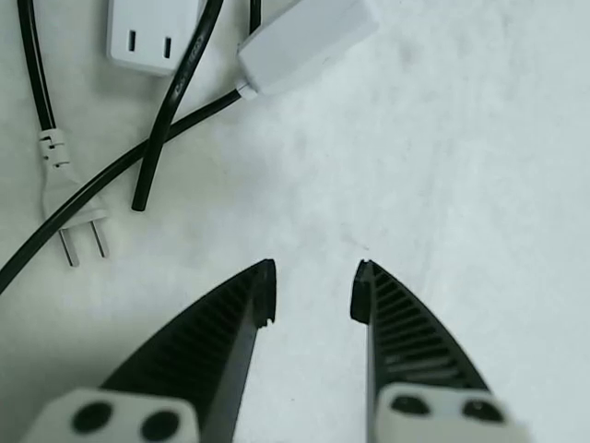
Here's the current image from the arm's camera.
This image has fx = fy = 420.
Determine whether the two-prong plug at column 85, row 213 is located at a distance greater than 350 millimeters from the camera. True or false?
false
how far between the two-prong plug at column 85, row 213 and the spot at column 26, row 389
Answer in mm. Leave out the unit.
81
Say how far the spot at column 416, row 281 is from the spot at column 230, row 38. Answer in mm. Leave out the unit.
128
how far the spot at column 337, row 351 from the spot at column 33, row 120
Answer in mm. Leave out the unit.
158
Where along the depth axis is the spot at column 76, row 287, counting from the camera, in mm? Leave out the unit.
176
